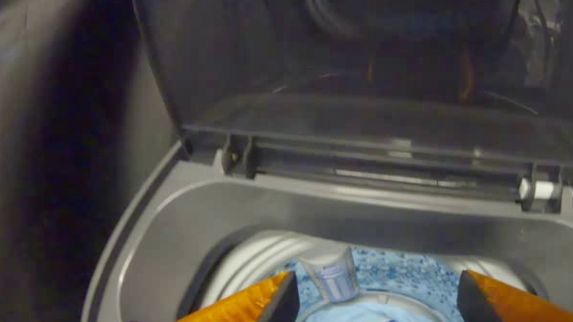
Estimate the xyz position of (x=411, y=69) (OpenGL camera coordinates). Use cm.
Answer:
(7.4, 6.6, -17.7)

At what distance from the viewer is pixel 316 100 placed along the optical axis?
22.5cm

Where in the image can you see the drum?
(424, 281)

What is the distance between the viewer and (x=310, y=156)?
0.259 metres

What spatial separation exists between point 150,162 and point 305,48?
10.01 inches

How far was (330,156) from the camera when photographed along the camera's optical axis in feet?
0.822

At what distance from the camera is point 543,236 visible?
171 mm

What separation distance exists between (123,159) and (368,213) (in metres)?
0.280

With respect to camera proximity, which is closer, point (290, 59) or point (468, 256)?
point (290, 59)

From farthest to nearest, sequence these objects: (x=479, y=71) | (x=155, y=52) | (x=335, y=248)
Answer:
(x=335, y=248) > (x=155, y=52) > (x=479, y=71)

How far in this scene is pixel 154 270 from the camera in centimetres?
25.1

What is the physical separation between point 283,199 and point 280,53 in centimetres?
12.9

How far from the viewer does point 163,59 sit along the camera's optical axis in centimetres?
24.0

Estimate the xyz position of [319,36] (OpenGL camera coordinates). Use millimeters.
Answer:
(17, 89, -184)

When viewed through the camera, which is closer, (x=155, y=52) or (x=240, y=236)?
(x=155, y=52)

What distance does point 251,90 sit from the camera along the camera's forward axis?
240 mm

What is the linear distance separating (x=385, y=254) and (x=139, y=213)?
22.9 cm

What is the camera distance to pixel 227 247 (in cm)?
29.7

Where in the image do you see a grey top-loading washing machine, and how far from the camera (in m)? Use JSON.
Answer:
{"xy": [164, 247], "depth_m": 0.264}
